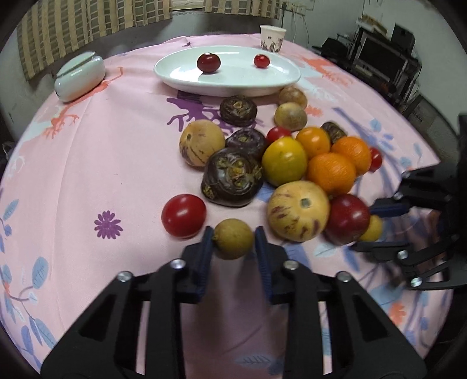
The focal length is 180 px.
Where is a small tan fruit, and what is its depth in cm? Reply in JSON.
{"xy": [233, 238], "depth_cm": 10.6}
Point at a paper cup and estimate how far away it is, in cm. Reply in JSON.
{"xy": [272, 38], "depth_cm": 34.3}
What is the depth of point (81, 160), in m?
0.15
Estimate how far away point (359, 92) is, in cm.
30.9
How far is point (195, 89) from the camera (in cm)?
20.1
